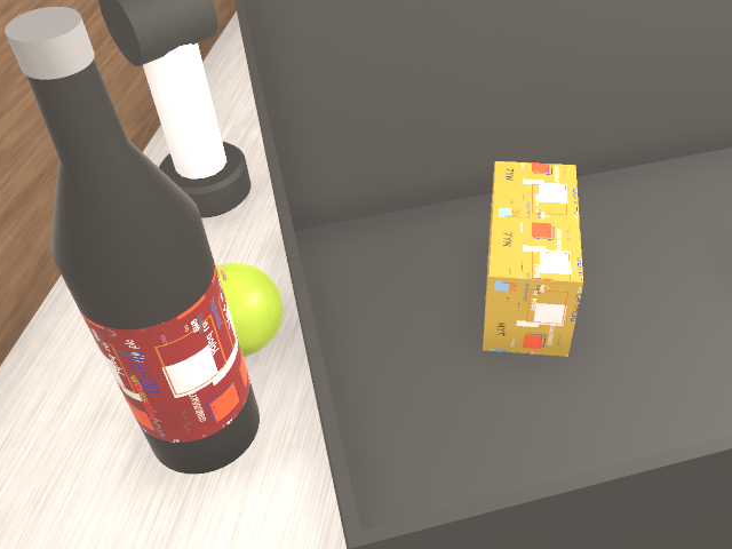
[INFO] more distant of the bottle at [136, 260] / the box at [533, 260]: box
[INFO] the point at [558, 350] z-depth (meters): 0.54
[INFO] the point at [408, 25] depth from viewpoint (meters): 0.55
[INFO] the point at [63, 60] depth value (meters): 0.31
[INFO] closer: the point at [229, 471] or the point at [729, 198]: point at [229, 471]
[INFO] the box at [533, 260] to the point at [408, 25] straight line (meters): 0.20
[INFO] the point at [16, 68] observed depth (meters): 0.57
